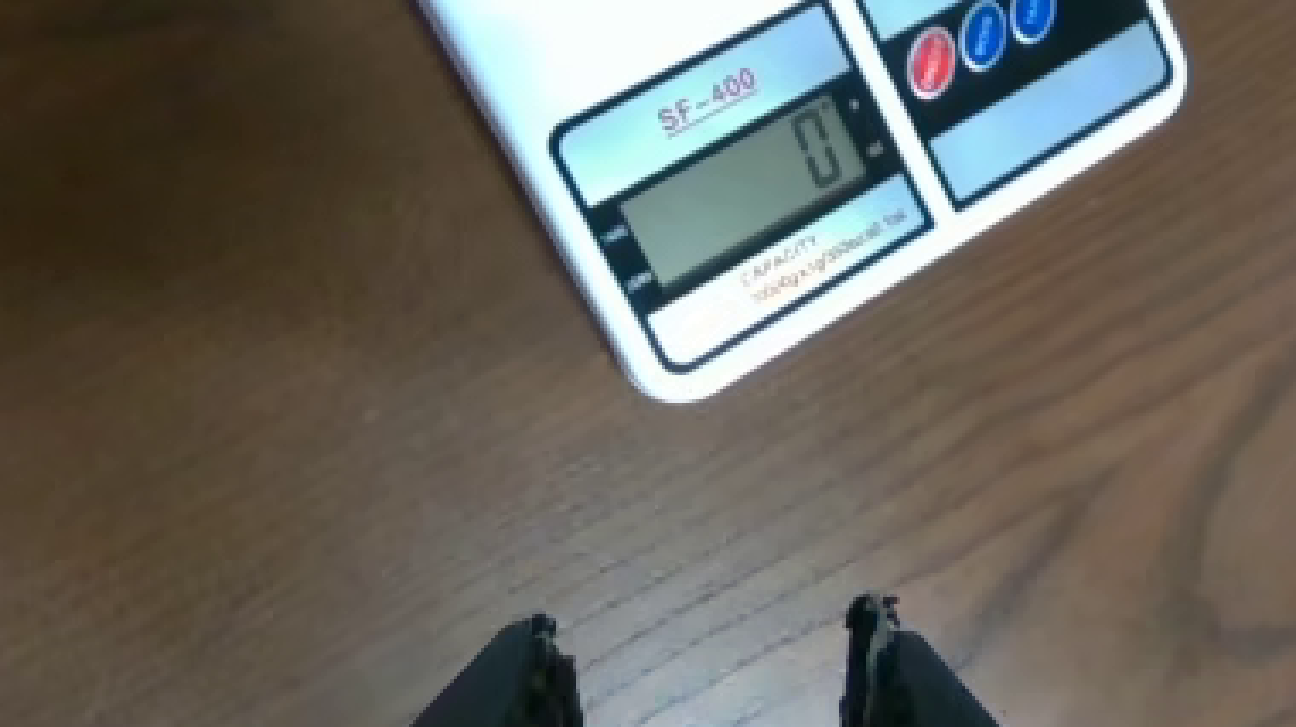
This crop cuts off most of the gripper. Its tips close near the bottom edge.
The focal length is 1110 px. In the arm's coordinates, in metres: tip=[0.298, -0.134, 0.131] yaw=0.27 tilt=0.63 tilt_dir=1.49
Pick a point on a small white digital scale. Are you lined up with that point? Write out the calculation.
Small white digital scale: pixel (813, 59)
Where the gripper would land if lowered straight down: (549, 553)
Gap right in the picture ≈ 0.049 m
Gap up in the picture ≈ 0.103 m
Picture right, in the arm's axes = (cos(yaw), sin(yaw)) = (cos(0.27), sin(0.27)) = (0.964, 0.267)
Picture up, in the arm's axes = (-sin(yaw), cos(yaw)) = (-0.267, 0.964)
Move = gap right · picture right + gap up · picture up = 0.049 · (0.964, 0.267) + 0.103 · (-0.267, 0.964) = (0.020, 0.112) m
Goal = tip + move = (0.298, -0.134) + (0.020, 0.112) = (0.318, -0.022) m
Distance to move = √(0.020² + 0.112²) = 0.114 m
Lined up (within 0.02 m)? 0.114 ≥ 0.02, so no
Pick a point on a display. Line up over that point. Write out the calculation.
Display: pixel (782, 168)
Where the gripper would land if lowered straight down: (549, 553)
Gap right in the picture ≈ 0.044 m
Gap up in the picture ≈ 0.079 m
Picture right, in the arm's axes = (cos(yaw), sin(yaw)) = (cos(0.27), sin(0.27)) = (0.964, 0.267)
Picture up, in the arm's axes = (-sin(yaw), cos(yaw)) = (-0.267, 0.964)
Move = gap right · picture right + gap up · picture up = 0.044 · (0.964, 0.267) + 0.079 · (-0.267, 0.964) = (0.021, 0.088) m
Goal = tip + move = (0.298, -0.134) + (0.021, 0.088) = (0.319, -0.046) m
Distance to move = √(0.021² + 0.088²) = 0.090 m
Already lined up (within 0.02 m)? 0.090 ≥ 0.02, so no
